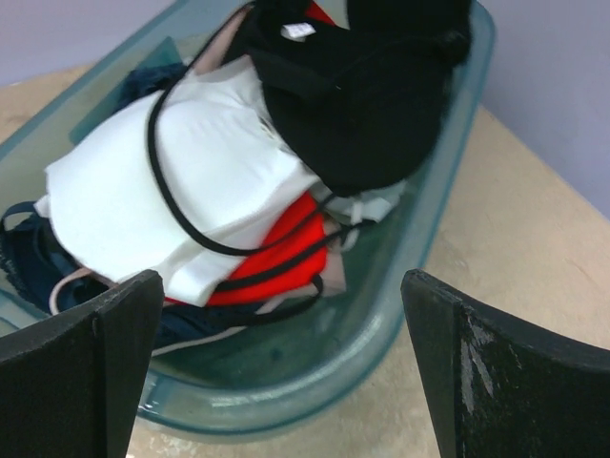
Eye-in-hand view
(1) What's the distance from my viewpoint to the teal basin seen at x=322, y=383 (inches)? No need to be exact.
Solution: 6 in
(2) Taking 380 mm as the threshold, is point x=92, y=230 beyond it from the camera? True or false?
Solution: false
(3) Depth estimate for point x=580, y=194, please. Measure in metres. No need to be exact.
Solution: 0.34 m
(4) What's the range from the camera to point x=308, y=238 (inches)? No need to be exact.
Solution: 8 in
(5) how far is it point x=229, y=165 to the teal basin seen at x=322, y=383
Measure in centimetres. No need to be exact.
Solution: 12 cm
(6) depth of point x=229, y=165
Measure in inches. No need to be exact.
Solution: 9 in
